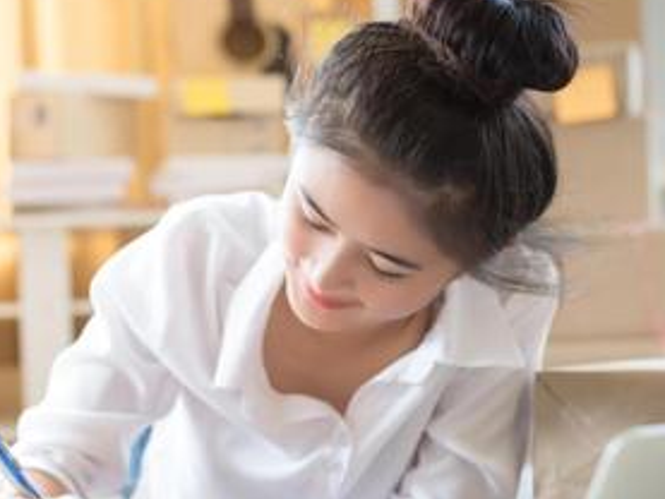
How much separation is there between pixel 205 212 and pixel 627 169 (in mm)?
1063

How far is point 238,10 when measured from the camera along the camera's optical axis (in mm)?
2931

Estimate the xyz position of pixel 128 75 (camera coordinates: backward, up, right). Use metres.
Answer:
(-2.96, 0.37, -0.44)

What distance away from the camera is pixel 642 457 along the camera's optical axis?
0.62 metres

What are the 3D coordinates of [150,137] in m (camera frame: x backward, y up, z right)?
(-3.06, 0.25, -0.40)

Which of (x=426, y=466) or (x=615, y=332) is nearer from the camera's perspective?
(x=426, y=466)

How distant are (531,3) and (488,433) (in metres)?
0.39

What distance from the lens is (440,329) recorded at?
117cm

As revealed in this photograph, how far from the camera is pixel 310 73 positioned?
3.64ft

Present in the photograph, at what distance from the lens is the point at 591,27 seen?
229 centimetres

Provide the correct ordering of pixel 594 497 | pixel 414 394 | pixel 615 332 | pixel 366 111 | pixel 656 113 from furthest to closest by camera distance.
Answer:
pixel 656 113 > pixel 615 332 > pixel 414 394 > pixel 366 111 > pixel 594 497

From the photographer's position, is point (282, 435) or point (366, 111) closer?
point (366, 111)

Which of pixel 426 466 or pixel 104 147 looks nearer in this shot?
pixel 426 466

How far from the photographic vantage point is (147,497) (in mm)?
1421

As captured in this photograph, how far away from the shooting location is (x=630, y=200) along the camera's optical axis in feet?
7.00

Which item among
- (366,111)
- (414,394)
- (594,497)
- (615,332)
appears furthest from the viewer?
(615,332)

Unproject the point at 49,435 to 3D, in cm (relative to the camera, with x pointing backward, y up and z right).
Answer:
(-111, -15, -23)

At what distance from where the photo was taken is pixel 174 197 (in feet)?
8.79

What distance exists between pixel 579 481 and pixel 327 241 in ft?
1.14

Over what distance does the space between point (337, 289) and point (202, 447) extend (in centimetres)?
30

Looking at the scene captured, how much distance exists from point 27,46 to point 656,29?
134cm

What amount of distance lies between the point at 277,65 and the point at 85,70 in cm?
43

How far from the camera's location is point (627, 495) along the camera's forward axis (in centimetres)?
63
